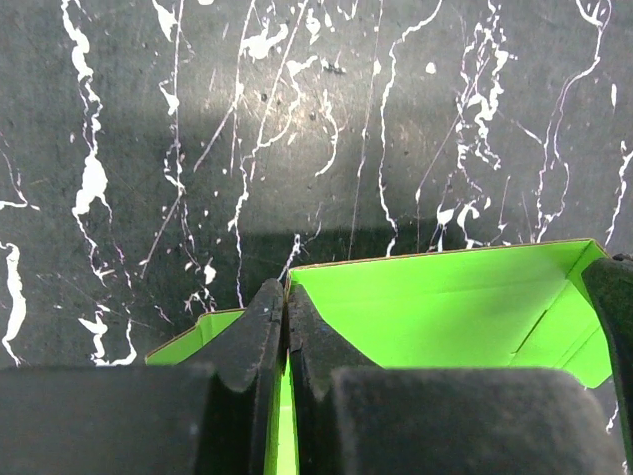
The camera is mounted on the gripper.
From where the picture was taken, point <38, 281> is about 7.7 inches away.
From where the picture was taken, point <170, 251> is about 8.1 inches away.
From where the picture was taken, point <3, 128> is about 7.1 inches away.
From where the picture was taken, point <239, 172> is about 8.0 inches away.
From where the picture was taken, point <380, 244> is about 8.9 inches away.
From where the picture was taken, point <497, 444> is about 1.2 inches away.
The 3D distance between point <170, 251> and point <3, 128> comes to 3.5 inches.
The z-distance from the camera to point <1, 136> is 7.1 inches.
